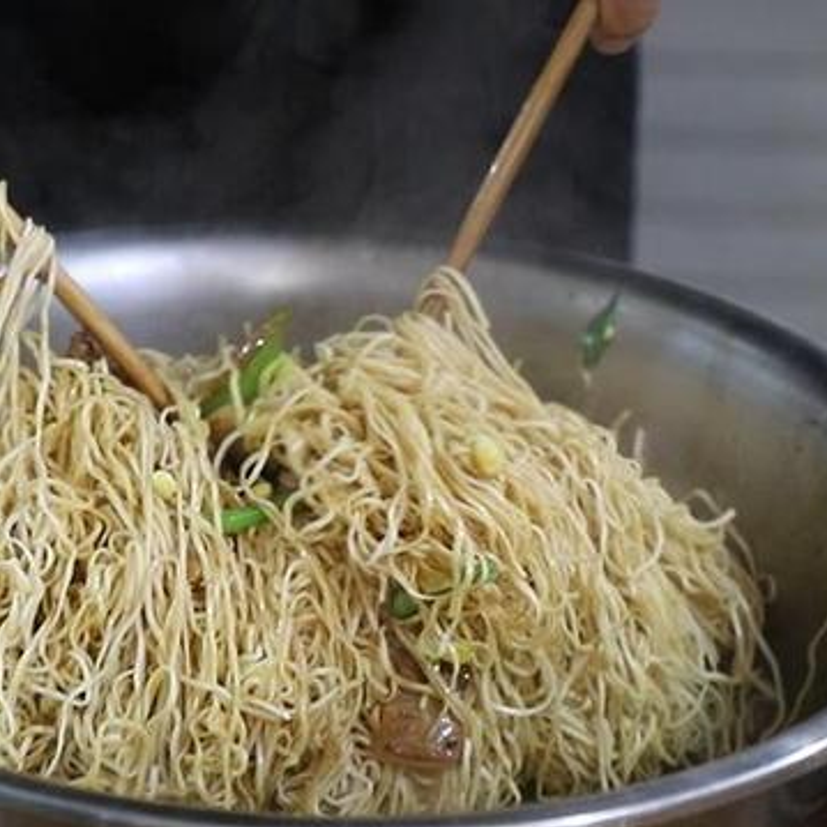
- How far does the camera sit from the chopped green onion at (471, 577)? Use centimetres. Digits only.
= 85
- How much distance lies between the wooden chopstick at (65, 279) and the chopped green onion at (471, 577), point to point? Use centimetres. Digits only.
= 14
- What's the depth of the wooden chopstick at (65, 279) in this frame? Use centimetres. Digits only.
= 88
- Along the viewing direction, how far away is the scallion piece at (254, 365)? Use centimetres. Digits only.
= 90
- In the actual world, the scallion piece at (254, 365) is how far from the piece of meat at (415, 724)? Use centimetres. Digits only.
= 13
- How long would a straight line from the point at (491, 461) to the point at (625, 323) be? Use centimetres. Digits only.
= 11
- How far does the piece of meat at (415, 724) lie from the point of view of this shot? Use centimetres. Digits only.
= 84
